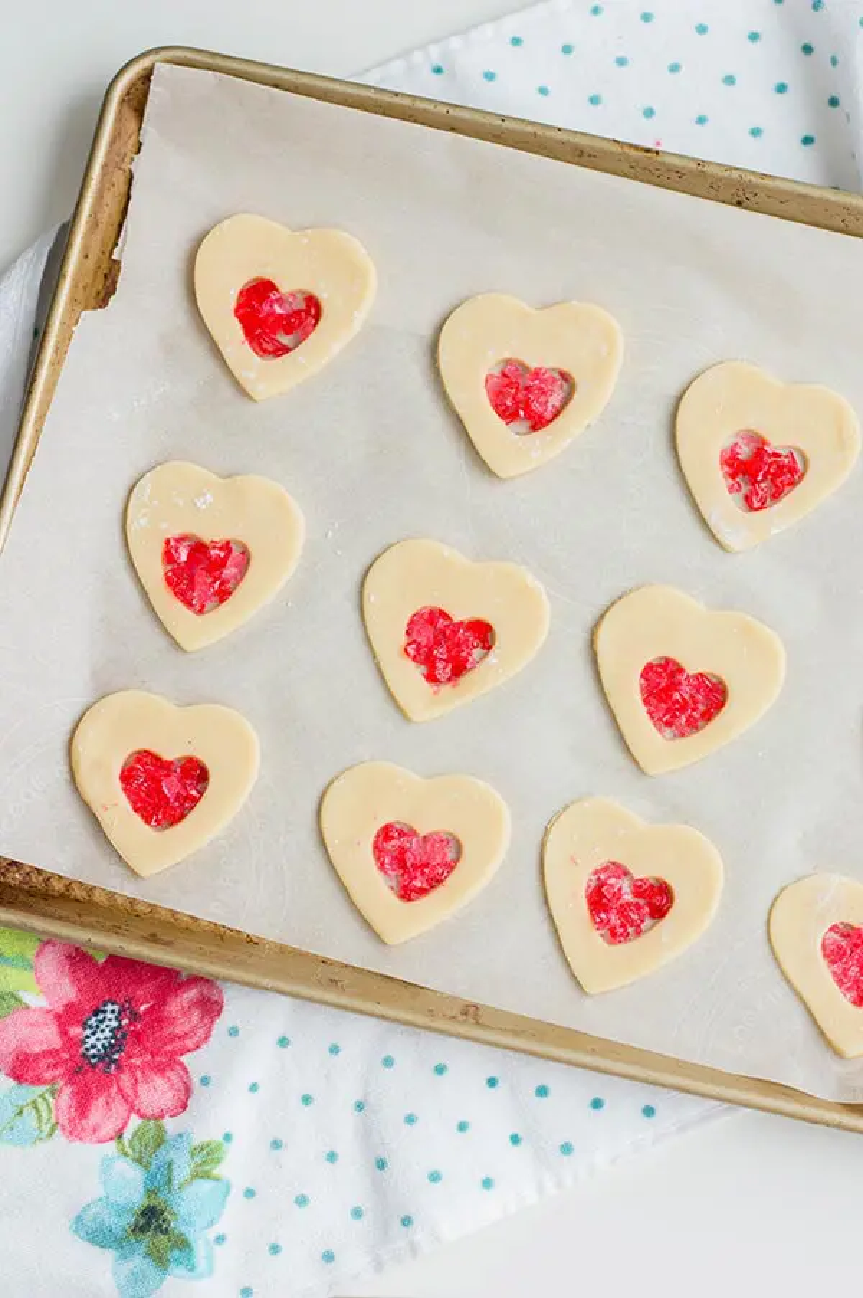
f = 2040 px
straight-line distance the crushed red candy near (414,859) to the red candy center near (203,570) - 6in
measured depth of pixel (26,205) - 33in
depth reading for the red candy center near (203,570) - 32in
